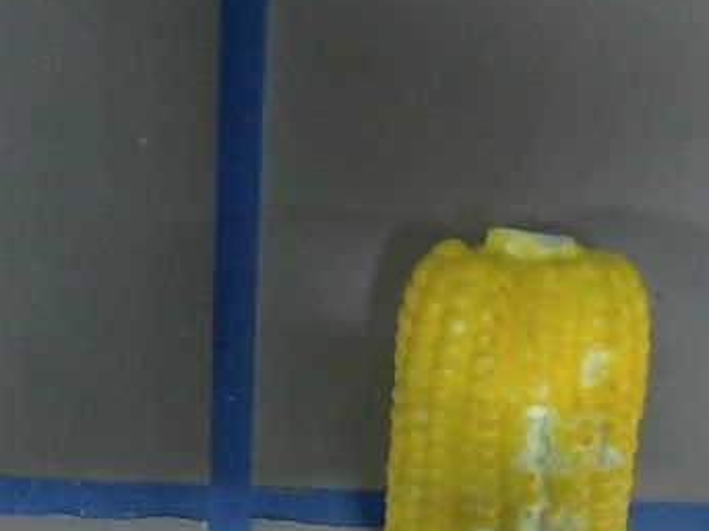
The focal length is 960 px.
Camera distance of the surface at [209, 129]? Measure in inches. Estimated at 8.6 inches.
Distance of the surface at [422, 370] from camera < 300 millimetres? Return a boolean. True
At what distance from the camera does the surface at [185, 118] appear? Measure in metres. The camera is 0.217 metres from the surface at [185, 118].
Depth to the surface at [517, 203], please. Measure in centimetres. About 22.0 centimetres.
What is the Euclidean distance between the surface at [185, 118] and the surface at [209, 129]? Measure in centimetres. They're about 0.6 centimetres apart.
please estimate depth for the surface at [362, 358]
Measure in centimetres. 22.6 centimetres, roughly.
